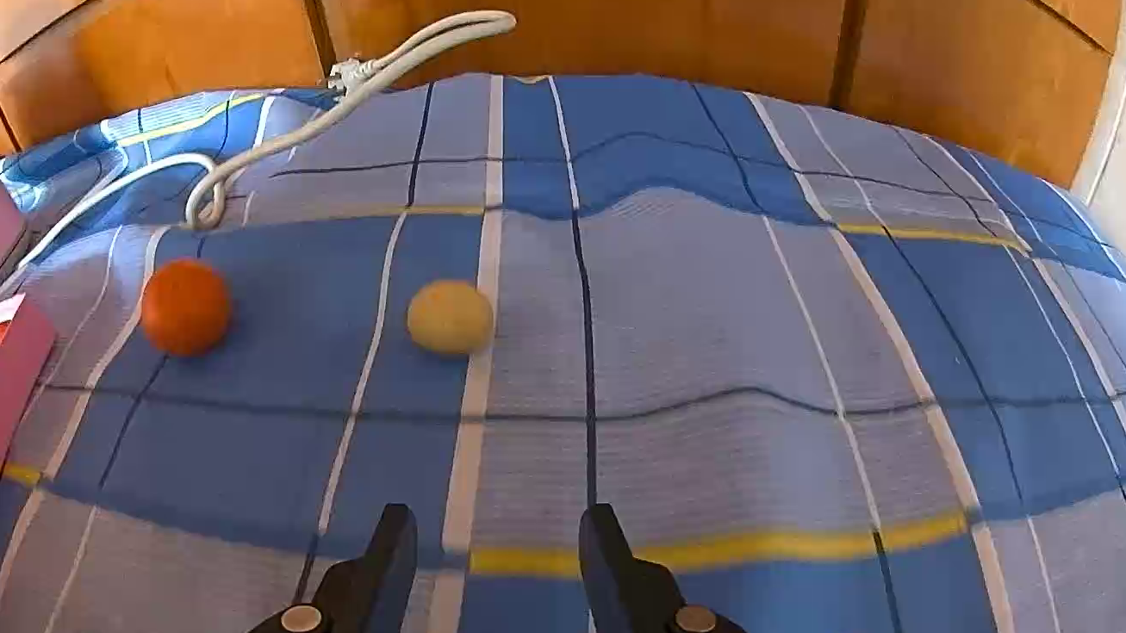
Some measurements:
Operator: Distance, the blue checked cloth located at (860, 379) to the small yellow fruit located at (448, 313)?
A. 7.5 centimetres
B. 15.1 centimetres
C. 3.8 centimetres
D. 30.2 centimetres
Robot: B
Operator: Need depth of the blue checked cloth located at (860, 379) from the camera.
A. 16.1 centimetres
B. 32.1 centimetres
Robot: A
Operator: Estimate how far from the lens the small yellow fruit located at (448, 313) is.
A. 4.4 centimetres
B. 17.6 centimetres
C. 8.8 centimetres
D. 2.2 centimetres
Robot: B
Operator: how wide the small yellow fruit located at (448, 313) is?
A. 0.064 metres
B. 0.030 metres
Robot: B
